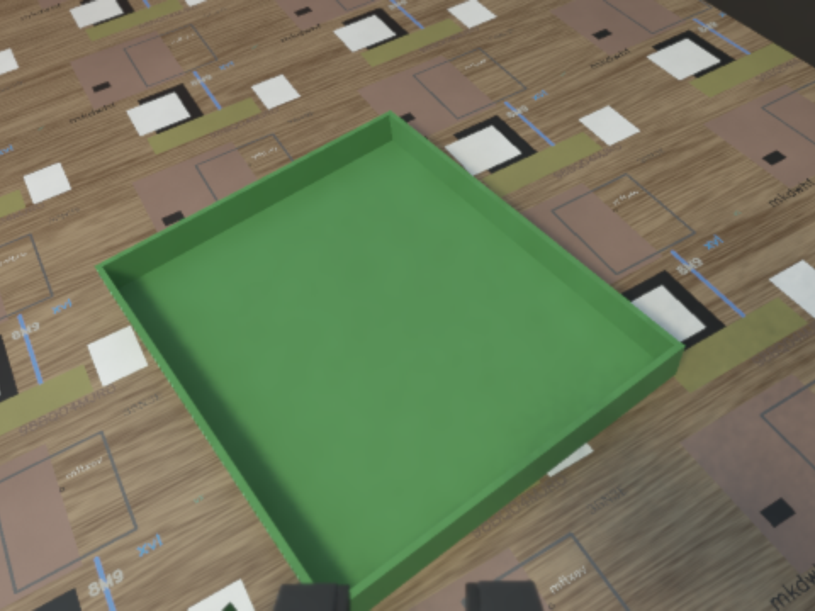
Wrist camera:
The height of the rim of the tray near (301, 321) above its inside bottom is 0.019 m.
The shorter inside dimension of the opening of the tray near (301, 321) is 0.181 m.
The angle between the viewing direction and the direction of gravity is 39°.
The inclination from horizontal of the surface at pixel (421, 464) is 0°.
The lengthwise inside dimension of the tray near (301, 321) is 0.216 m.
